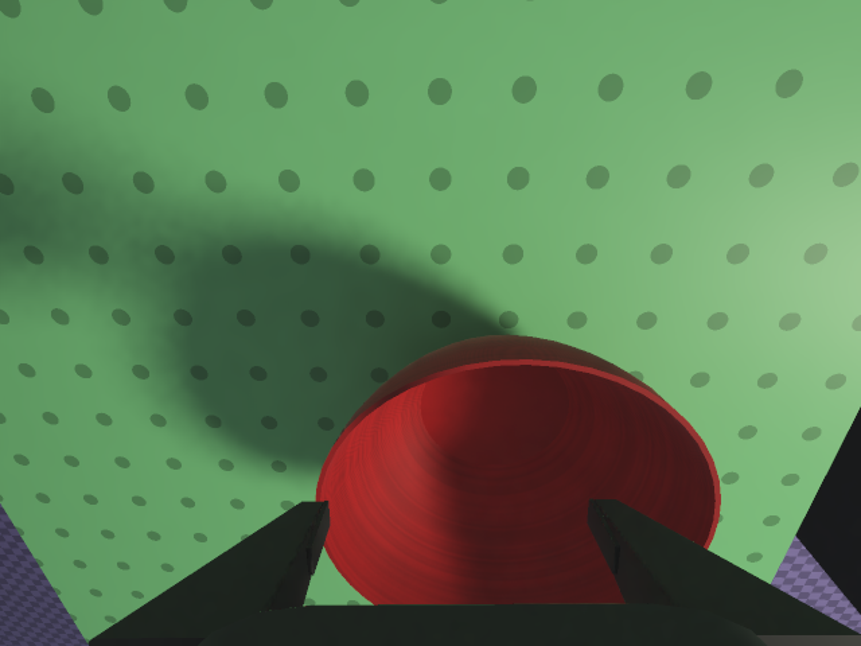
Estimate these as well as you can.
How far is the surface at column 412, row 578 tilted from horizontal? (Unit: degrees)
75 degrees.
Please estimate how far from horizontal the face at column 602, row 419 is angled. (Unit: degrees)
58 degrees.
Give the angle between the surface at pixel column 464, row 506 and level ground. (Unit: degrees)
59 degrees.
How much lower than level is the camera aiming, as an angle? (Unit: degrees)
65 degrees.
